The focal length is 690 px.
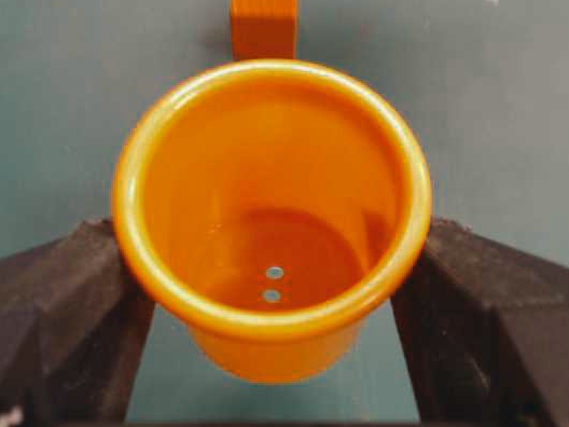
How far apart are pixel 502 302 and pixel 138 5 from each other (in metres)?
0.234

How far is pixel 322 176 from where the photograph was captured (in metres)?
0.150

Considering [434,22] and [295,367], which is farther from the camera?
[434,22]

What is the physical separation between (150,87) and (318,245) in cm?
12.7

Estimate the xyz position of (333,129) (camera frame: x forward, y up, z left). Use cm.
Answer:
(13.8, 1.7, -1.0)

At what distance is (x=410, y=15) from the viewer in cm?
28.0

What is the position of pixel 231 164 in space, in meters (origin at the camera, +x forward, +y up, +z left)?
(0.149, 0.011, 0.012)

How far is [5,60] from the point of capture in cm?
26.5

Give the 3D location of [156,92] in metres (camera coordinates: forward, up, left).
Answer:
(0.257, 0.046, 0.048)

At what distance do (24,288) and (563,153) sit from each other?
0.209 metres

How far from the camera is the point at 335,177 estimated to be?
14.8 cm

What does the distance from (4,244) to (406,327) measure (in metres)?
0.149

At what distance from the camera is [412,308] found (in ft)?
0.419

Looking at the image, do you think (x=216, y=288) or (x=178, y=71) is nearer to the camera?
(x=216, y=288)

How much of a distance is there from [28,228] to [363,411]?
124mm

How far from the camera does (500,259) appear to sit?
103 millimetres

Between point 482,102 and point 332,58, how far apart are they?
0.059 metres

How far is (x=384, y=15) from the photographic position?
0.919 ft

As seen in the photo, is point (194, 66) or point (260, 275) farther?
point (194, 66)

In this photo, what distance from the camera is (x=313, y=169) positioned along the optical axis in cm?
15.0

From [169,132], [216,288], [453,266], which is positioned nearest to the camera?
[453,266]

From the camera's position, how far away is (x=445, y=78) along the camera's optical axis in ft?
0.865

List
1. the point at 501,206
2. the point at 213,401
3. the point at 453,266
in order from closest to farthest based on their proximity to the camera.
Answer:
the point at 453,266 → the point at 213,401 → the point at 501,206
